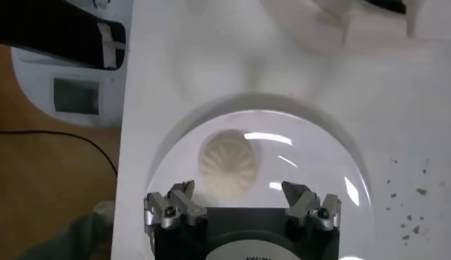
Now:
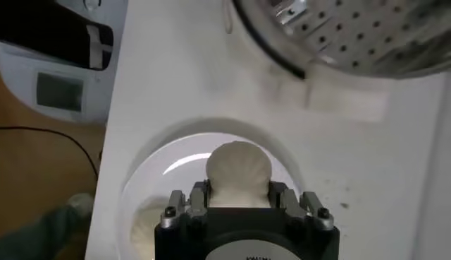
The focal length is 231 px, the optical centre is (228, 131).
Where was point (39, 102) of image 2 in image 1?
[57, 108]
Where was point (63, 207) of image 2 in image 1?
[89, 215]
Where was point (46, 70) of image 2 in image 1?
[62, 75]
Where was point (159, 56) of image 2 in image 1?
[176, 26]
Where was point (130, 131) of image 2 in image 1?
[149, 119]
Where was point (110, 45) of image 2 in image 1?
[123, 42]
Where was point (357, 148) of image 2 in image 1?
[432, 117]
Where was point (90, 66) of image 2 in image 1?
[104, 66]
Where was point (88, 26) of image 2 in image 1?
[99, 24]
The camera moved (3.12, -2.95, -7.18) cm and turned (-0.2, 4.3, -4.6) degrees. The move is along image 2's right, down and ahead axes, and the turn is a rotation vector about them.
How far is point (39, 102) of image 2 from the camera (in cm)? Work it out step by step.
In image 1: (57, 108)
Lens distortion: small
Without the rotation = (57, 108) rotated by (0.2, -4.3, 4.6) degrees = (31, 91)
Disparity in y = 91 - 102 = -11 px
Pixels from centre = 91 - 131 = -40 px
Depth = (focal length · move down - pixels from centre · move ahead) / disparity = (231 · (-2.95) - (-40) · (-7.18)) / (-11) = (-681.45 - 287.2) / (-11) = -968.65 / (-11) = 88.1 cm
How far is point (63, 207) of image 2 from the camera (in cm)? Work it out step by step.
In image 1: (89, 215)
Lens distortion: small
Without the rotation = (89, 215) rotated by (0.2, -4.3, 4.6) degrees = (58, 206)
Disparity in x = 58 - 63 = -5 px, too small to triangulate
Depth ≈ 103.6 cm
